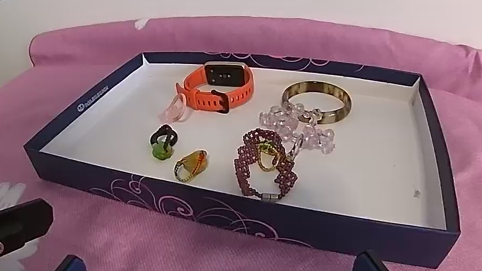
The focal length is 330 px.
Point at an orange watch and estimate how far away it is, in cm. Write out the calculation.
Position in the image: (211, 72)
Endpoints: (176, 86), (253, 88)
Size in the image = sqrt((253 - 176)**2 + (88 - 86)**2) = 77 px
Physical size ~ 7.2 cm
Distance = focal length * physical size / size in the image = 330 * 7.2 / 77 = 30.9 cm
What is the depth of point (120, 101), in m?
0.33
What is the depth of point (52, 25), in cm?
52.4
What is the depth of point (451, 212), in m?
0.14
